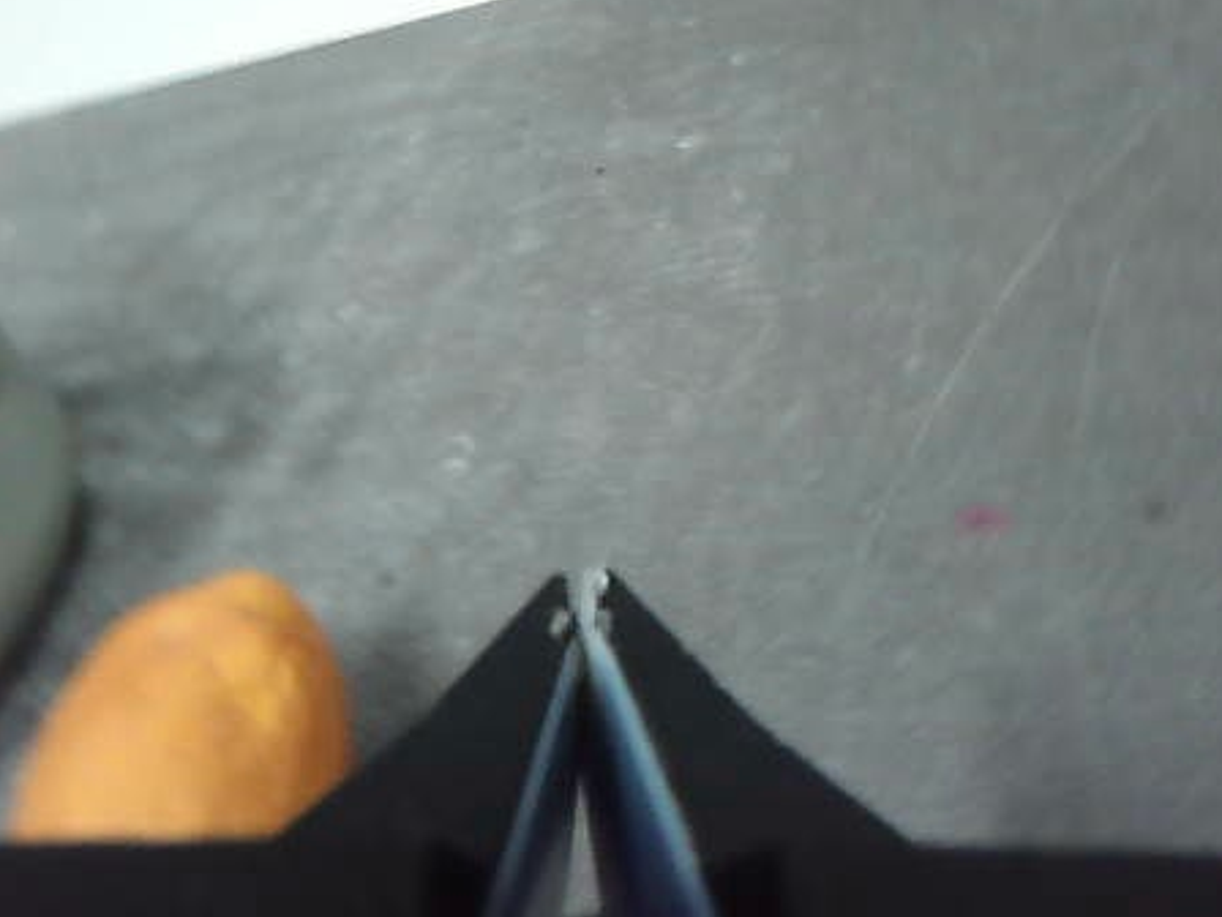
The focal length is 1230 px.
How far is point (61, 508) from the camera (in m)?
0.367
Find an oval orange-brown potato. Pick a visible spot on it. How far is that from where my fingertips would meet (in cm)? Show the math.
Where the fingertips would meet: at (582, 605), depth: about 13.4 cm
Oval orange-brown potato: at (200, 724), depth: about 22.1 cm
Forward = object depth - fingertip depth = 22.1 - 13.4 = 8.7 cm
Right of the fingertips: about -6.8 cm
Down from the fingertips: about 3.8 cm
Straight-line distance = sqrt(forward^2 + right^2 + down^2) = sqrt(8.7^2 + (-6.8)^2 + 3.8^2) = 11.7 cm
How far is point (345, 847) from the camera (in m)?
0.057
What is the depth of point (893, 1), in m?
0.570
